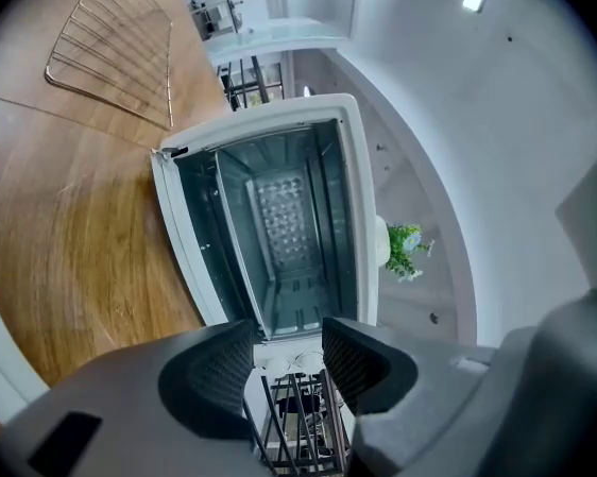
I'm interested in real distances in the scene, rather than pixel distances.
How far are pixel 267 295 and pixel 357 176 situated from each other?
0.299 meters

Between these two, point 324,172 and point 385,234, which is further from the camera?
point 385,234

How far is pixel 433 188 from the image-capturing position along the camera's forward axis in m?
1.121

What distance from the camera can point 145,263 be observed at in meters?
0.133

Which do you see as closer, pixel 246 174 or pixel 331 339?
pixel 331 339

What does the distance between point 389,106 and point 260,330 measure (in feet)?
6.873

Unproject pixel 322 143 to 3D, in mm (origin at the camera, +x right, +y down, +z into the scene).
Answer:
(37, -141, 218)

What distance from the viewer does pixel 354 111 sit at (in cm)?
15.6

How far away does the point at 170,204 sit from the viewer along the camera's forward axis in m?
0.159

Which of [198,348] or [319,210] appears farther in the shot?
[319,210]

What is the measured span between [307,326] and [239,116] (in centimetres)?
33.9

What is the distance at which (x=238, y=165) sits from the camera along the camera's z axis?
0.271 metres

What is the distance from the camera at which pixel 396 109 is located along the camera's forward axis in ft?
3.958

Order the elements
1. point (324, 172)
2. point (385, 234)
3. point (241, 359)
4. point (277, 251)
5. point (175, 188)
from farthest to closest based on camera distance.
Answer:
point (277, 251)
point (385, 234)
point (324, 172)
point (175, 188)
point (241, 359)

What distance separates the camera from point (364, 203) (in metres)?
0.186

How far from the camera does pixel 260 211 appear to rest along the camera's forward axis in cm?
41.9

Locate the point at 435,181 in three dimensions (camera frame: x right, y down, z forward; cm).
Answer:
(115.4, -47.9, 108.9)

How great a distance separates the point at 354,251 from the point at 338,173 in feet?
0.356

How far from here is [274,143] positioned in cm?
21.7

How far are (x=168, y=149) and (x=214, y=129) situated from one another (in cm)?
6.3

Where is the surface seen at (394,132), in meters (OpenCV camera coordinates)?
(1.003, -1.091, 1.348)

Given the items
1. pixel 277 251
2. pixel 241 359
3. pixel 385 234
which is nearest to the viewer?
pixel 241 359

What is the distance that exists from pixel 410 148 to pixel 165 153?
1801 mm
